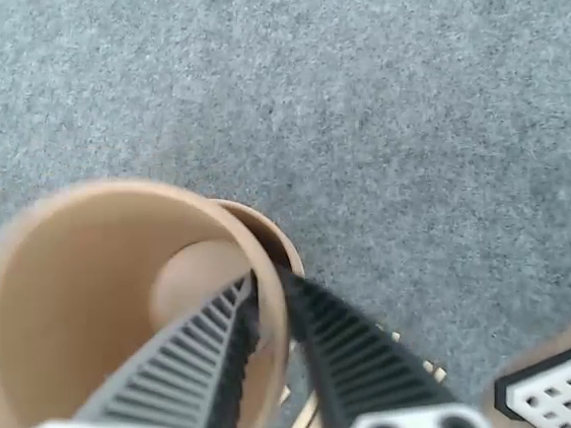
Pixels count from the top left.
<question>For my depth test, please say which of point column 2, row 121 and point column 93, row 300 is the farther object.</question>
<answer>point column 2, row 121</answer>
<question>For my depth test, please say which of point column 478, row 396 and point column 20, row 192 is the farther object.</question>
<answer>point column 20, row 192</answer>
<question>For my depth test, please say which of point column 413, row 241 and point column 115, row 131 is the farther object.</question>
<answer>point column 115, row 131</answer>
<question>From where this photo was taken, how far away is point column 239, row 197, in m? Number only.</question>
<answer>0.293</answer>
